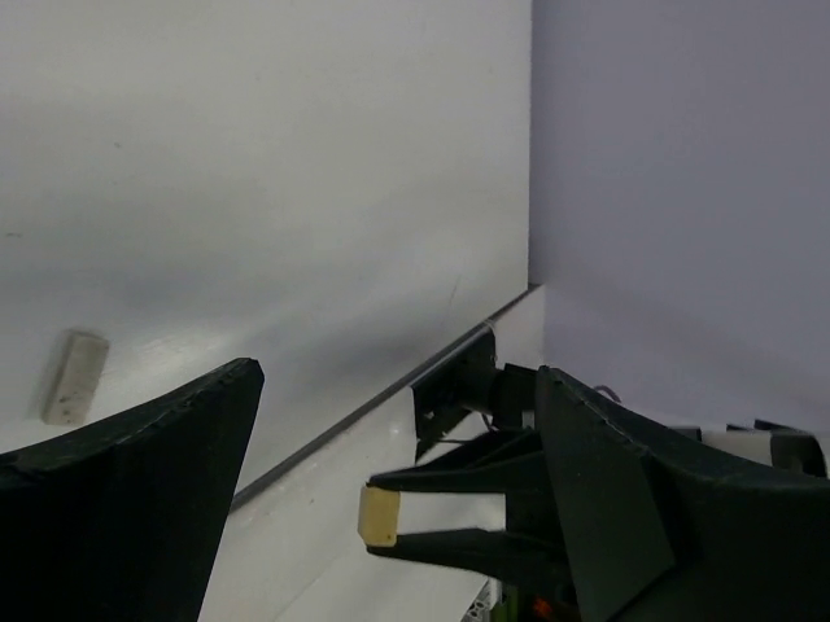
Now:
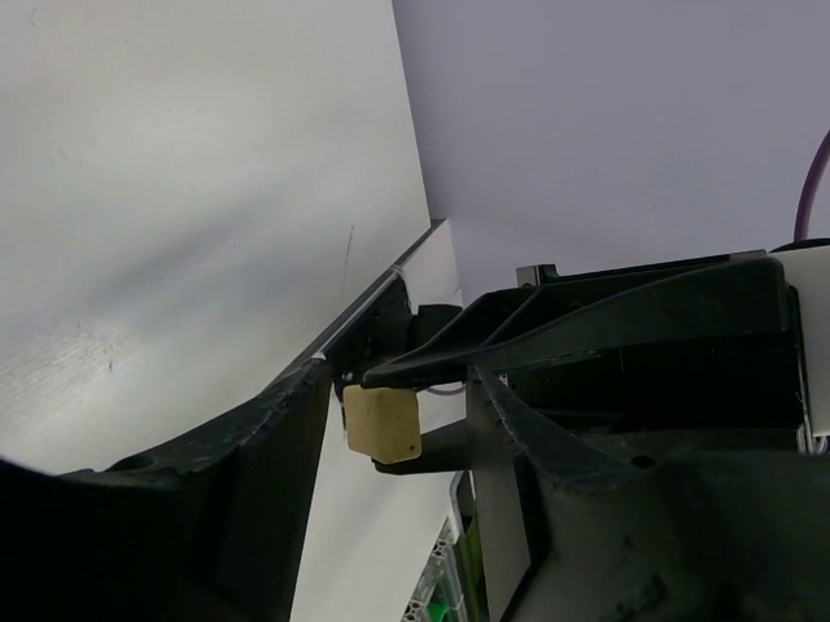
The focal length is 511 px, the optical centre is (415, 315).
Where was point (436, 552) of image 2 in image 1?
[472, 612]
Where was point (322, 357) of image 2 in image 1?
[410, 392]
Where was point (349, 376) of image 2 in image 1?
[430, 416]
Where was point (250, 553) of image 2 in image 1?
on the gripper
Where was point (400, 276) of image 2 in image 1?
[491, 331]
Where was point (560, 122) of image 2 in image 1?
[674, 212]
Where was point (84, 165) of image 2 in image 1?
[266, 191]
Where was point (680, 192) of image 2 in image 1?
[790, 299]
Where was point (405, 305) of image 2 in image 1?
[491, 359]
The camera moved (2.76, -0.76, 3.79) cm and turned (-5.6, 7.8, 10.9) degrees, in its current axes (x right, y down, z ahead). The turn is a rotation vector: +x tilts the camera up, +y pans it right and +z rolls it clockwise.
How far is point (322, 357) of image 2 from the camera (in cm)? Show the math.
In image 1: (410, 392)
Lens distortion: small
With the camera's turn undone = (410, 392) rotated by (5.6, -7.8, -10.9) degrees = (351, 348)
Shift in x = 351 - 322 = 29 px
Pixels from centre = 351 - 415 = -64 px
Depth = (focal length * move right - pixels from centre * move ahead) / shift = (511 * 2.76 - (-64) * 3.79) / 29 = (1410.36 - (-242.56)) / 29 = 1652.92 / 29 = 57.0 cm
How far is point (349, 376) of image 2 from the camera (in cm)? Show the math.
In image 1: (430, 416)
Lens distortion: small
With the camera's turn undone = (430, 416) rotated by (5.6, -7.8, -10.9) degrees = (375, 367)
Shift in x = 375 - 349 = 26 px
Pixels from centre = 375 - 415 = -40 px
Depth = (focal length * move right - pixels from centre * move ahead) / shift = (511 * 2.76 - (-40) * 3.79) / 26 = (1410.36 - (-151.6)) / 26 = 1561.96 / 26 = 60.1 cm
